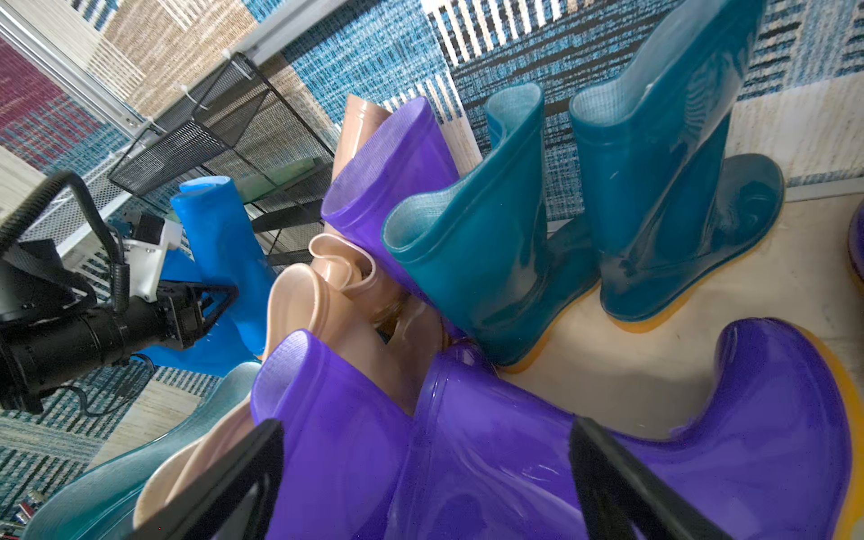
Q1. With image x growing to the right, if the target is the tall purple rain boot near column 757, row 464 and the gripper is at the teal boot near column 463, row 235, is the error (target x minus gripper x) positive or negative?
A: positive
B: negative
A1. A: positive

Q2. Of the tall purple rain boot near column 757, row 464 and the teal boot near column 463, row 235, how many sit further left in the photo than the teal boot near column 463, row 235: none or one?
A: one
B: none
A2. B: none

